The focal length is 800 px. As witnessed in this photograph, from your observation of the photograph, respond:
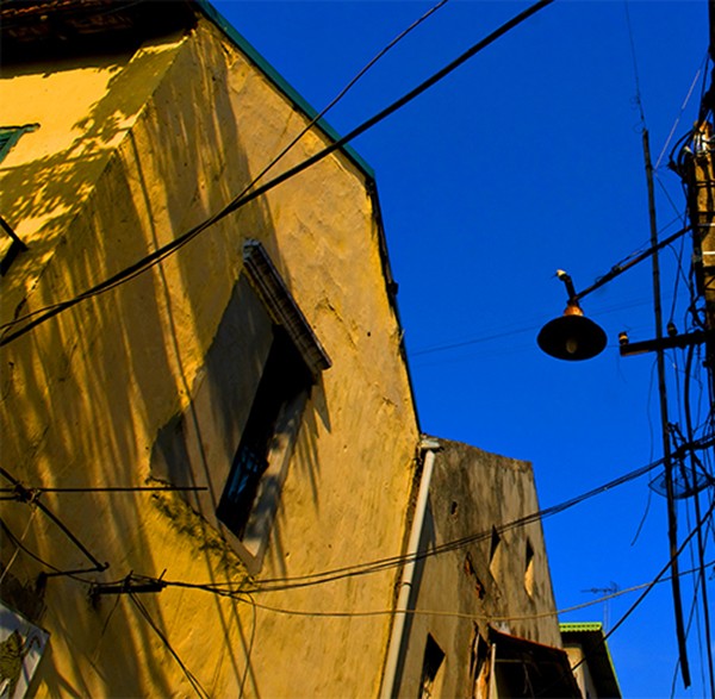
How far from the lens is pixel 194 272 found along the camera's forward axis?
6648 millimetres

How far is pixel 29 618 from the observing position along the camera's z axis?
14.9 feet

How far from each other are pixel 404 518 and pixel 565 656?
423 cm

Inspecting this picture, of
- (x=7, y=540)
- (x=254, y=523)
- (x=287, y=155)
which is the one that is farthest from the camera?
(x=287, y=155)

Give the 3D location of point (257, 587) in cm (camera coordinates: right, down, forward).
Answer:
(-86, 207, 691)

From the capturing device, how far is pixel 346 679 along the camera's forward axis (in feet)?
26.8

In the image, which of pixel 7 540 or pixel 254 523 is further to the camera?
pixel 254 523

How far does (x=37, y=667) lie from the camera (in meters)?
4.54

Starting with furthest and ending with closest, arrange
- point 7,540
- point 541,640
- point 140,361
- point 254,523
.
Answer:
1. point 541,640
2. point 254,523
3. point 140,361
4. point 7,540

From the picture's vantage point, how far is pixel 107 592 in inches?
203

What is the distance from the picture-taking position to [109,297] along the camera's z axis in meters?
5.58

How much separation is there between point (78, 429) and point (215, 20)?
4.48 meters

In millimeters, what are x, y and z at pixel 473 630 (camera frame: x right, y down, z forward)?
(1709, 4137, 11695)

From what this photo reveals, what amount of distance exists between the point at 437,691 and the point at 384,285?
531cm

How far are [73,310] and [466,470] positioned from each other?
8.41m

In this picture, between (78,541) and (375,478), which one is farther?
(375,478)

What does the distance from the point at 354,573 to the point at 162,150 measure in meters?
4.89

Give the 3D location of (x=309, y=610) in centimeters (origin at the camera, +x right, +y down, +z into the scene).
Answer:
(-47, 253, 770)

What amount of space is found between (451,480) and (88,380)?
746cm

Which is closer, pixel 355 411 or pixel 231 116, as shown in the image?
pixel 231 116

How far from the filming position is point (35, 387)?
4.89 m

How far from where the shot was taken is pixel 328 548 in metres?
8.23

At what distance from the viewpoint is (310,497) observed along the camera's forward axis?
26.2 feet
